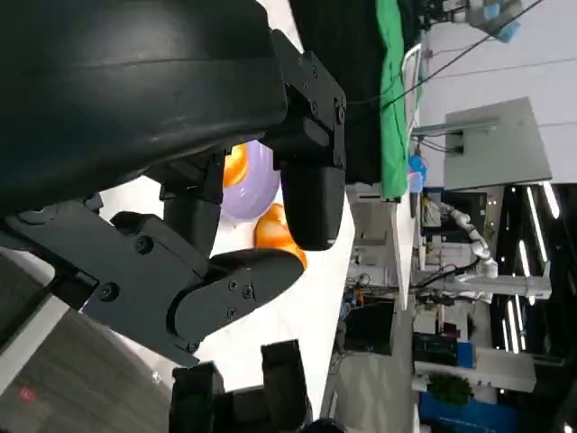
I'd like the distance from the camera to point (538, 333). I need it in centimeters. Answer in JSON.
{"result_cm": 437.9}
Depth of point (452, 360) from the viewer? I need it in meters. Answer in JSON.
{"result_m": 4.673}
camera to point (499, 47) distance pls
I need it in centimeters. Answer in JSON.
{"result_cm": 188.9}
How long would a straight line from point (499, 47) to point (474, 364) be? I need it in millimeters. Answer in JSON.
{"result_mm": 4067}
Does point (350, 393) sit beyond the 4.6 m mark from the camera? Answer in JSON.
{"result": false}
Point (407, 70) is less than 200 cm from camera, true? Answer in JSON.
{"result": true}
